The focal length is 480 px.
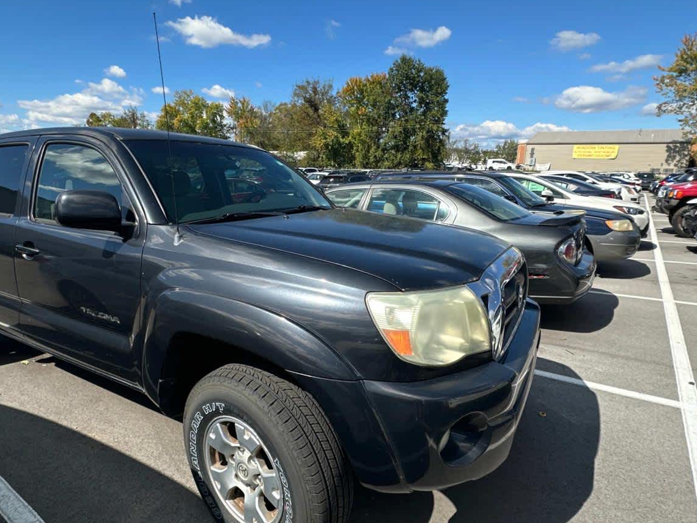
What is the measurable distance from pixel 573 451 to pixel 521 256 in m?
1.25

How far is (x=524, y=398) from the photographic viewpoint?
7.46 feet

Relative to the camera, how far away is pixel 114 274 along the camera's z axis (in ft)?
7.66

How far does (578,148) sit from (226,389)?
86.8 metres

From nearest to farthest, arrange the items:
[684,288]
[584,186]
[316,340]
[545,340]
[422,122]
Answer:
[316,340], [545,340], [684,288], [584,186], [422,122]

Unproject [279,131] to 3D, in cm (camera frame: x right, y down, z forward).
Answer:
(-858, -1585, 5780)

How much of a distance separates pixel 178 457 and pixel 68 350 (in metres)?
0.90

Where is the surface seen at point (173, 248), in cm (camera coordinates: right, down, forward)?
(-82, -6, 217)

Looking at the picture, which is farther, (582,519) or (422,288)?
(582,519)

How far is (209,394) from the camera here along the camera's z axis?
2.01 meters

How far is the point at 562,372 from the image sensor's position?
4.25 m

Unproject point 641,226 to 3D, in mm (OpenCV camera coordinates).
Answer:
(6309, -784, 11125)

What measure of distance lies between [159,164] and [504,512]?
101 inches

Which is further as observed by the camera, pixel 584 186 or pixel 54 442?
pixel 584 186

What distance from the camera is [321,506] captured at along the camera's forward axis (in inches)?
71.7

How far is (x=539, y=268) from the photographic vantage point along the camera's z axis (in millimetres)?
5132

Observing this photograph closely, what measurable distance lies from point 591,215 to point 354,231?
6770mm

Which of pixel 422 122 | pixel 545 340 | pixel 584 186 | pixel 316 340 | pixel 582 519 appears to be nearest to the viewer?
pixel 316 340

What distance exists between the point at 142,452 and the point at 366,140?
169 ft

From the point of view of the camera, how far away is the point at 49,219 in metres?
2.73

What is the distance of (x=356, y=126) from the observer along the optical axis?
2081 inches

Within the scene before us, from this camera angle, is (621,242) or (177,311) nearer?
(177,311)

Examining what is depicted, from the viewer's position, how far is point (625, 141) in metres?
78.2
